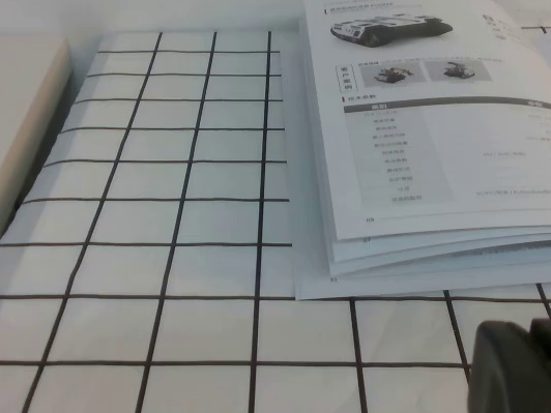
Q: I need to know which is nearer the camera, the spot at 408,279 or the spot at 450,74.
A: spot at 408,279
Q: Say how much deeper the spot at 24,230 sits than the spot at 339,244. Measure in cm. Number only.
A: 4.8
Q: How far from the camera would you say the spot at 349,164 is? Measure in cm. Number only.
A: 34.8
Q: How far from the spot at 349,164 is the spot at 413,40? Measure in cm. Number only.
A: 15.3
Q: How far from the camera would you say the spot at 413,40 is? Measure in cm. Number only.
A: 45.2
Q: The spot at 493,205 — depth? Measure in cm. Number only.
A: 31.5
